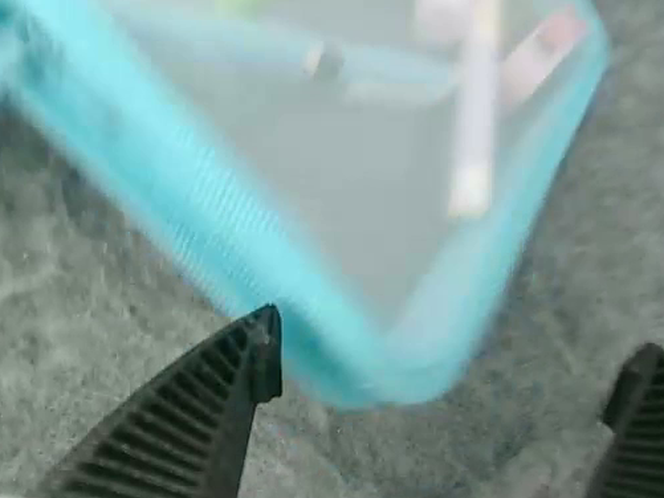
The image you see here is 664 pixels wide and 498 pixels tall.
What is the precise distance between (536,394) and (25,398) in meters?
0.184

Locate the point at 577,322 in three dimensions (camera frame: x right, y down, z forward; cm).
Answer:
(9.9, 3.0, 24.2)

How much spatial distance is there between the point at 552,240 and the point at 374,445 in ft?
0.356

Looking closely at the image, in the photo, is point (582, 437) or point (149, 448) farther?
point (582, 437)

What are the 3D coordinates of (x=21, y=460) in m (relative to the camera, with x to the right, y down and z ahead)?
(-0.101, 0.069, 0.197)

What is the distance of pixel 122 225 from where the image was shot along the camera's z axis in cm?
21.1

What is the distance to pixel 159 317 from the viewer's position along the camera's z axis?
8.29 inches

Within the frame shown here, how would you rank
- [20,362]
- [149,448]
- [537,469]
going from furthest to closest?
1. [537,469]
2. [20,362]
3. [149,448]

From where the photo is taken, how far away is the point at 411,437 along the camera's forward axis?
0.223 metres

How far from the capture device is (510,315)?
23.7 centimetres

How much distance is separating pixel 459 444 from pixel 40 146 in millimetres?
185

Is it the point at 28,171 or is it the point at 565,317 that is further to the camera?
the point at 565,317

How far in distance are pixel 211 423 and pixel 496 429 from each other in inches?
6.34

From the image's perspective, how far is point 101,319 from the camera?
20.7cm

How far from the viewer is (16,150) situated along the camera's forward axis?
0.206 metres

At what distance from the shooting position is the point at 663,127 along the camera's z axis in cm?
26.0

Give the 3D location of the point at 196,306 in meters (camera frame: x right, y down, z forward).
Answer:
(-0.048, 0.020, 0.213)

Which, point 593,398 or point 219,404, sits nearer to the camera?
point 219,404

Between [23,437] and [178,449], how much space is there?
0.137 m

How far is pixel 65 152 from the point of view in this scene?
8.23 inches

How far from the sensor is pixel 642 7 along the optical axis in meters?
0.265

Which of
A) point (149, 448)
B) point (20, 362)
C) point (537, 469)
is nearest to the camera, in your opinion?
point (149, 448)

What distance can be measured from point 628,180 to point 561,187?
1.25 inches
